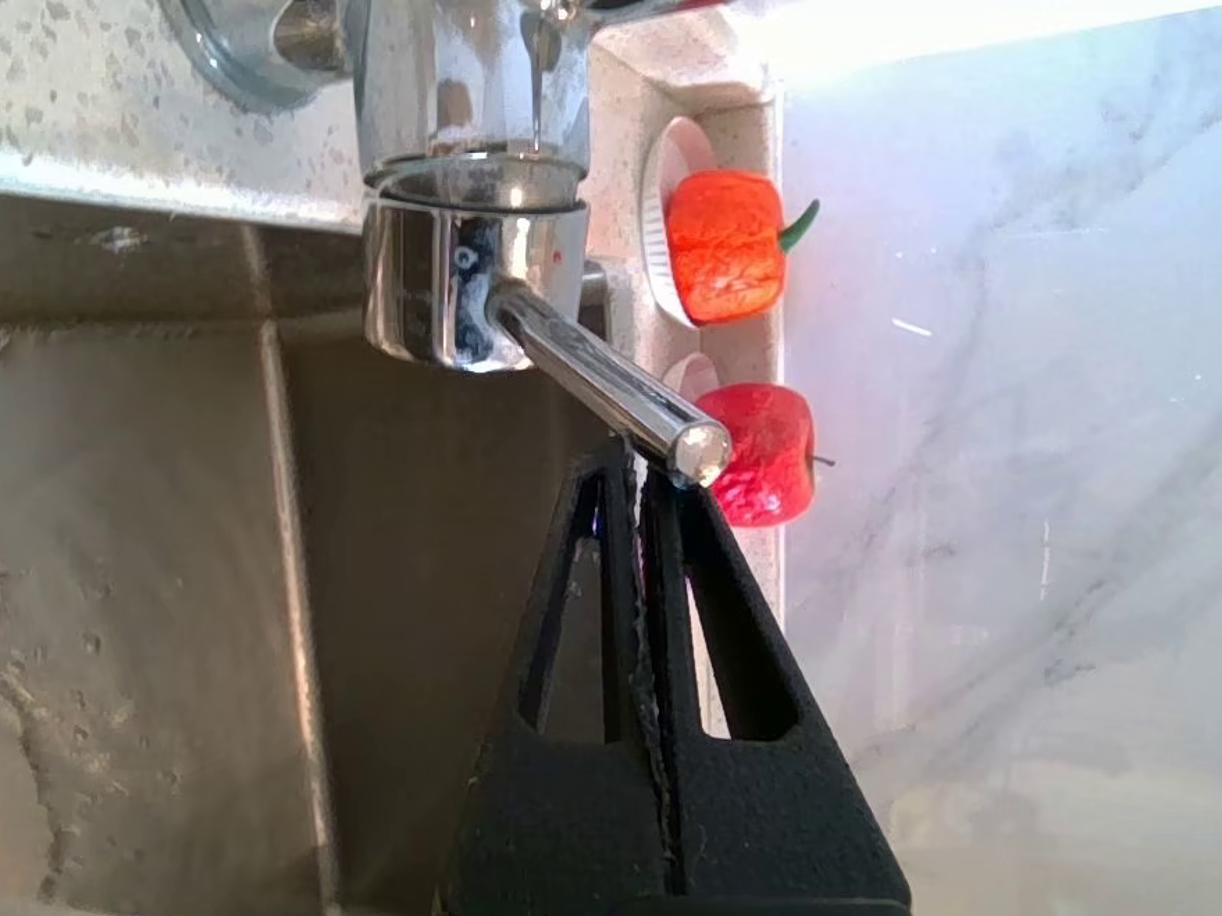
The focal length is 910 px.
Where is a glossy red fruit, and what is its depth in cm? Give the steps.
Position in the image: (765, 488)
Opposite edges: (750, 384), (772, 524)
Size in the image = √((772 − 750)² + (524 − 384)²) = 142 px
True size ≈ 7.6 cm
Distance from the camera = focal length × true size / size in the image = 910 × 7.6 / 142 = 48.7 cm
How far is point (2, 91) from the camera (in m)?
0.166
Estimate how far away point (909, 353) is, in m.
0.516
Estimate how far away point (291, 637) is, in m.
0.552
